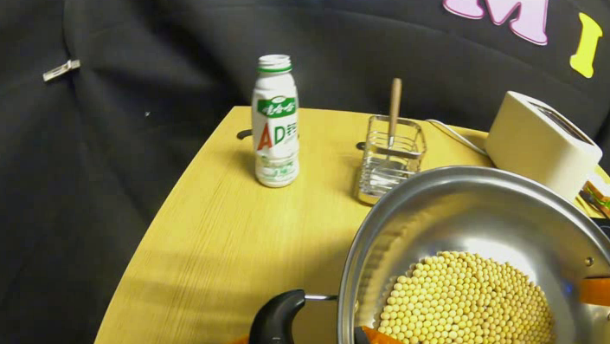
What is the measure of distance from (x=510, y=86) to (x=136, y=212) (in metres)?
1.156

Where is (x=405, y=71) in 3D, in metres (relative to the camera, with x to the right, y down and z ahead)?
(0.248, -0.296, 0.630)

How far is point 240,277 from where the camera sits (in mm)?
265

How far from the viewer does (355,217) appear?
35.3 centimetres

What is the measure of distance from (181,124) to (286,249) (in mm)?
552

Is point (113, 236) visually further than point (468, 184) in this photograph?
Yes

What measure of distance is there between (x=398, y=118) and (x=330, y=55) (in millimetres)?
326

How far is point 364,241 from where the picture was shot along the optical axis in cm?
14.6

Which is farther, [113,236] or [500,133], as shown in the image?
[113,236]

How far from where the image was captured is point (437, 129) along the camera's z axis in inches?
23.44

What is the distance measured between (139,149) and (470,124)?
928 mm

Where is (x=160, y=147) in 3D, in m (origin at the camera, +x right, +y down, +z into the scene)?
(-0.398, -0.088, 0.694)

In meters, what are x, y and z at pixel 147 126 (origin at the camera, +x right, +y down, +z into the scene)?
(-0.413, -0.152, 0.644)

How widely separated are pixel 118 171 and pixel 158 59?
34.2 centimetres

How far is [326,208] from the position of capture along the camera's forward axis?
14.37 inches

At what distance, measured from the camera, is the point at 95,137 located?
0.550m

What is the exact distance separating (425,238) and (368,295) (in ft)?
0.260

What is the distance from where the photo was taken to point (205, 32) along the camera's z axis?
0.535 meters

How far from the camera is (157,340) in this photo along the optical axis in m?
0.188

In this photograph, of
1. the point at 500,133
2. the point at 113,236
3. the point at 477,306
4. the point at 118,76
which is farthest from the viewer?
the point at 113,236

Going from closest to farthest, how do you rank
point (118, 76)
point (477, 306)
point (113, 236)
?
point (477, 306) → point (118, 76) → point (113, 236)

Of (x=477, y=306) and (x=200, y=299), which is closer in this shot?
(x=477, y=306)

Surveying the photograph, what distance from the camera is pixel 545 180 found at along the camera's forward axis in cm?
32.1
